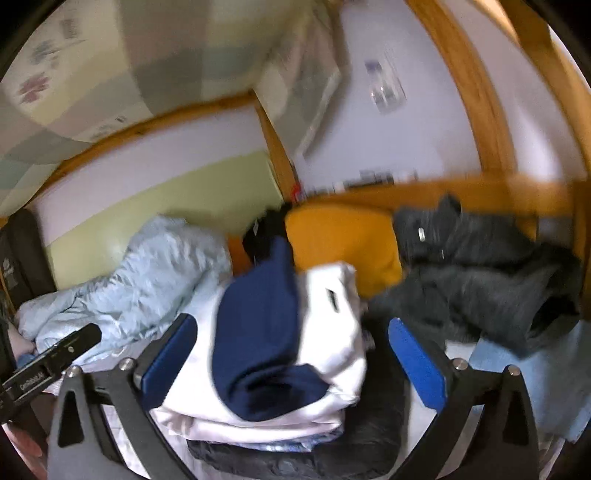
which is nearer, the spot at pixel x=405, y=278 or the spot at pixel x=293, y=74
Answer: spot at pixel x=405, y=278
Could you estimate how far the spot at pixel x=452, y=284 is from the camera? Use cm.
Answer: 28.3
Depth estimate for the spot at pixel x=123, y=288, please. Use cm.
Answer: 66.7
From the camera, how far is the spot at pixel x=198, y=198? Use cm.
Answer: 103.9
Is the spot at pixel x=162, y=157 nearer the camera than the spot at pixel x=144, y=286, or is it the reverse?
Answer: spot at pixel x=144, y=286
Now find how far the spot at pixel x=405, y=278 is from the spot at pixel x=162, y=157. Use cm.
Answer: 116.3
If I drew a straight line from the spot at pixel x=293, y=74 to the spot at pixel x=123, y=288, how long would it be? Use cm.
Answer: 100.9
